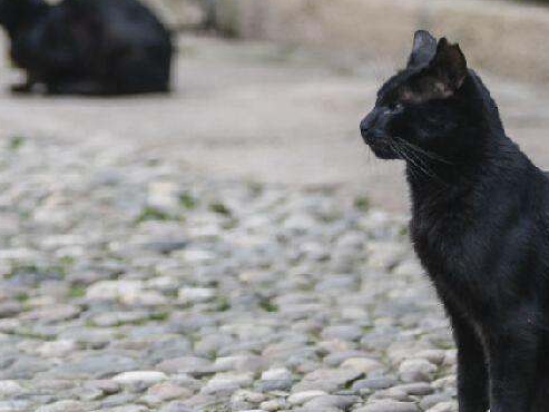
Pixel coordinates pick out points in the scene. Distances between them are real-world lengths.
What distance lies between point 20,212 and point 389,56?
328 cm

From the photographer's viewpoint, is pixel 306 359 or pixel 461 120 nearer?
pixel 461 120

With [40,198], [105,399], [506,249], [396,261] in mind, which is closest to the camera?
[506,249]

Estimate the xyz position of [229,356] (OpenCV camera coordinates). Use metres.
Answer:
(-0.10, 0.34, 3.55)

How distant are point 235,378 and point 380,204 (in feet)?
5.48

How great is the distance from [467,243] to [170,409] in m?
0.85

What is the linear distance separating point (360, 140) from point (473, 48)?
154cm

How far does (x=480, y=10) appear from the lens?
7.25 metres

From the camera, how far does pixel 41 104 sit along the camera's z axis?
689cm

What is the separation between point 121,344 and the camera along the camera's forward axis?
3.68m

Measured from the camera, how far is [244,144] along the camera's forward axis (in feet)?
19.6

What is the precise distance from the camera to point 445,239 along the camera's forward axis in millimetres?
2649

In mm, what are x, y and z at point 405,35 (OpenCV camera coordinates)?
(649, -845, 7702)

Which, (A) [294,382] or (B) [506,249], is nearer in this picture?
(B) [506,249]

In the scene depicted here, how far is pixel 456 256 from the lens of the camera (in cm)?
263

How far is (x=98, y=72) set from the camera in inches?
276

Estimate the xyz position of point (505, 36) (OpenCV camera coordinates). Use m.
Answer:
(1.06, -0.78, 7.13)

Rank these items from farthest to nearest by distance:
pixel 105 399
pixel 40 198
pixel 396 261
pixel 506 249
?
pixel 40 198, pixel 396 261, pixel 105 399, pixel 506 249

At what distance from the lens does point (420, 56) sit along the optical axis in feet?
8.64

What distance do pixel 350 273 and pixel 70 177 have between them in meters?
1.53

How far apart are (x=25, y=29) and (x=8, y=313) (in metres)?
3.28

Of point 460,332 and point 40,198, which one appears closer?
point 460,332

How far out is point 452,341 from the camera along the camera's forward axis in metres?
3.62
